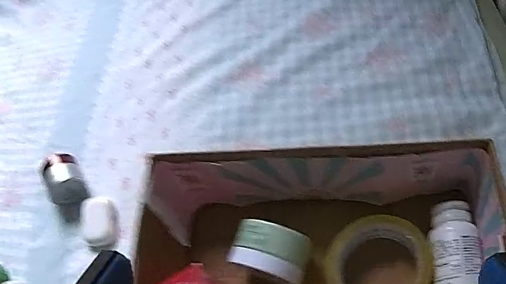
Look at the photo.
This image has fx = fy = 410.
> Suppose the picture is reflected across a vertical line. Would the yellow tape roll then sit to the left or right of the green-lidded jar @ (272, 248)?
Left
> If a sideways scanning beam hits the red-capped silver jar @ (64, 178) after the yellow tape roll, is it travelling toward the left or right?
Left
> If this image were projected onto a thin translucent screen, which side of the white pill bottle @ (453, 258) would the green-lidded jar @ (272, 248) seem to be on, right or left, to someone standing beside the projector?
Left
> If the gripper were directly over the red-capped silver jar @ (64, 178) but should be over the white pill bottle @ (453, 258), which way should it shift to correct the error, right or left?
Right
> Rotate the picture 90 degrees clockwise: which edge, top or bottom, is the white case @ (99, 222) now closer to?
Top
> If a loop walks image rows from top to bottom, which of the green-lidded jar @ (272, 248) or the red-capped silver jar @ (64, 178) does it hit first?
The red-capped silver jar
